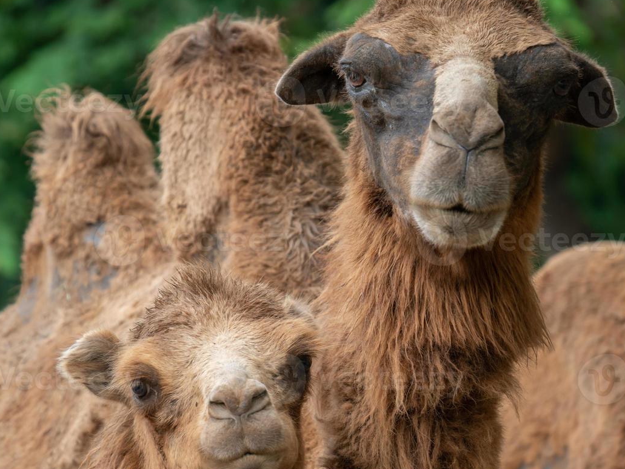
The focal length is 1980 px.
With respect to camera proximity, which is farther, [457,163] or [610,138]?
[610,138]

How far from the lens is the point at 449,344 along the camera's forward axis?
6970 millimetres

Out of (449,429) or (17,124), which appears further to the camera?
(17,124)

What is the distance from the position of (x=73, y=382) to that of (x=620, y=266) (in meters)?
5.02

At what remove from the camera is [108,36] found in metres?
21.2

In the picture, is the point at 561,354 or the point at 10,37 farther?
the point at 10,37

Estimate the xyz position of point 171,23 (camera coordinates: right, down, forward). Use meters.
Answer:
(-1.46, -2.18, 20.54)

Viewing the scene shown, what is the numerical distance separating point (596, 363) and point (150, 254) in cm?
241

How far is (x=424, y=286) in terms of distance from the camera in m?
7.06

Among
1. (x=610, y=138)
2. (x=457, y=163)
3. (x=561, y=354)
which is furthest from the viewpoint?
(x=610, y=138)

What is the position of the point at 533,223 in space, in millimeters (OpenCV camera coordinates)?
(834, -41, 7462)

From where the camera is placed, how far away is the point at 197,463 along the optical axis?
6.09 metres

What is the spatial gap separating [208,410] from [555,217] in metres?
19.0

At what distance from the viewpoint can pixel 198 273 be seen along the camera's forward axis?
6.82 m

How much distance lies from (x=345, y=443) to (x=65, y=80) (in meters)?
13.4

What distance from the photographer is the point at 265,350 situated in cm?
634

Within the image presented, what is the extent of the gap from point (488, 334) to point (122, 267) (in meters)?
3.63

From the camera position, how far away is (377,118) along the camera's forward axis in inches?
281

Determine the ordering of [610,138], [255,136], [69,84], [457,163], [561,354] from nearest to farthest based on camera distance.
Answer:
[457,163]
[255,136]
[561,354]
[69,84]
[610,138]

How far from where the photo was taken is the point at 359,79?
7277 mm

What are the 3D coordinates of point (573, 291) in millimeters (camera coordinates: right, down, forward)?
(1482, 323, 11224)

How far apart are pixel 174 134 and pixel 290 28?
12.1 meters

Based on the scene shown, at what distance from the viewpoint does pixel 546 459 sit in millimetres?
10589
